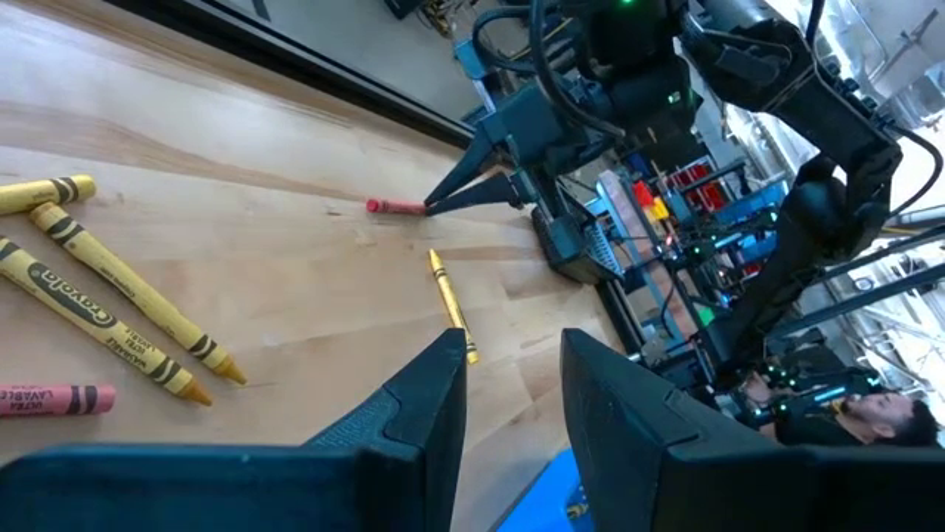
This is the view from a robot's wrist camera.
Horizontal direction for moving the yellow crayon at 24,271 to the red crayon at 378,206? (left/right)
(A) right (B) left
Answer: (A) right
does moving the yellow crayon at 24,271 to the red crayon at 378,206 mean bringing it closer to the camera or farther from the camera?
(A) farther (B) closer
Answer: (A) farther
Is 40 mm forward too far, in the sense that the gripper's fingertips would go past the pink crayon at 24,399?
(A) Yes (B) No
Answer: (A) Yes
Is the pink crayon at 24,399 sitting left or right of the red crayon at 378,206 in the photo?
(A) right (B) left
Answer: (B) left
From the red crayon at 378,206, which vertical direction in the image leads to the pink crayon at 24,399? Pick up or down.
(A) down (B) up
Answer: (A) down
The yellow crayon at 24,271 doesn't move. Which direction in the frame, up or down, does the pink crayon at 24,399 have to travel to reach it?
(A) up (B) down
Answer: (A) up
